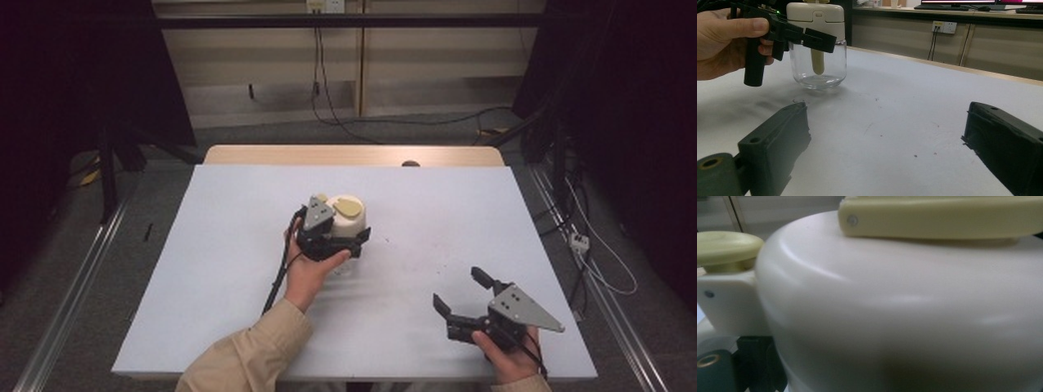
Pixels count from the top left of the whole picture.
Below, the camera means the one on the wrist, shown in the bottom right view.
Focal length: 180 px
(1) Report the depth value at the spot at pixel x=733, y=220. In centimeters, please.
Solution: 108.6 cm.
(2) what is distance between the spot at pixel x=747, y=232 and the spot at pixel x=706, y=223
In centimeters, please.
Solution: 19.8 cm.
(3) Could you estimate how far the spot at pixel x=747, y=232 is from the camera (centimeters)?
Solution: 116.9 cm.
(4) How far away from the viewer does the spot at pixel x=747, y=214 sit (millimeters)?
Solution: 1120 mm.
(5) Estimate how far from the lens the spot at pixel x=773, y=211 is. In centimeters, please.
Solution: 120.0 cm.
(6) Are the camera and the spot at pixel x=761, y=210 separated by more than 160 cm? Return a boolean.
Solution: False
